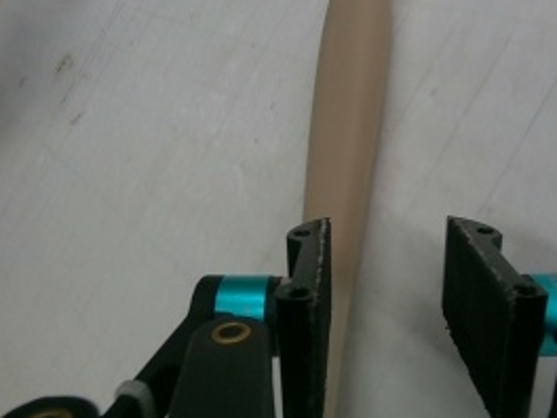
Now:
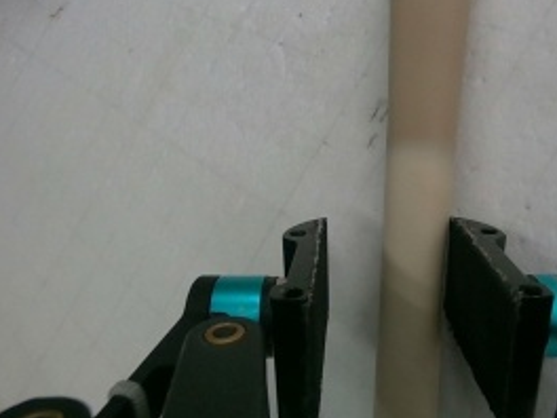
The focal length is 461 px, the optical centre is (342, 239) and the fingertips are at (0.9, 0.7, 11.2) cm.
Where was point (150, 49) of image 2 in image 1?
[143, 159]
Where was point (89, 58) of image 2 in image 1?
[98, 162]
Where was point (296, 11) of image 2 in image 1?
[253, 136]
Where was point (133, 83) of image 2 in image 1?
[129, 189]
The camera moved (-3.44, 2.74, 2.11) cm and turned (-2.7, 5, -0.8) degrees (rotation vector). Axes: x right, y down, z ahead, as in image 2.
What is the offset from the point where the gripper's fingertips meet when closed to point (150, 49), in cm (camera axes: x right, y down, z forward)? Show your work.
In image 1: (143, 159)
Lens distortion: small
With the camera's turn undone = (143, 159) rotated by (2.7, -5, 0.8) degrees = (92, 129)
Disparity in y = 129 - 49 = 80 px
Pixels from centre = 129 - 239 = -110 px
Depth = (focal length * move down - pixels from centre * move ahead) / disparity = (461 * 2.74 - (-110) * 2.11) / 80 = (1263.14 - (-232.1)) / 80 = 1495.24 / 80 = 18.7 cm
Right of the camera = (x - centre x) * depth / focal length = (150 - 342) * 18.7 / 461 = -7.8 cm
Down from the camera = (y - centre y) * depth / focal length = (49 - 239) * 18.7 / 461 = -7.7 cm
Offset = (right, down, depth) - fingertips = (-7.8, -7.7, 18.7) - (0.9, 0.7, 11.2) = (-8.7, -8.4, 7.5) cm
Between the fingers? no
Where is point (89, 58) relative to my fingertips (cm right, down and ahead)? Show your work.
In image 1: (98, 162)
Lens distortion: small
With the camera's turn undone = (98, 162) rotated by (2.7, -5, 0.8) degrees = (43, 131)
Disparity in y = 131 - 58 = 73 px
Pixels from centre = 131 - 239 = -108 px
Depth = (focal length * move down - pixels from centre * move ahead) / disparity = (461 * 2.74 - (-108) * 2.11) / 73 = (1263.14 - (-227.88)) / 73 = 1491.02 / 73 = 20.4 cm
Right of the camera = (x - centre x) * depth / focal length = (89 - 342) * 20.4 / 461 = -11.2 cm
Down from the camera = (y - centre y) * depth / focal length = (58 - 239) * 20.4 / 461 = -8.0 cm
Offset = (right, down, depth) - fingertips = (-11.2, -8.0, 20.4) - (0.9, 0.7, 11.2) = (-12.1, -8.7, 9.2) cm
Between the fingers? no
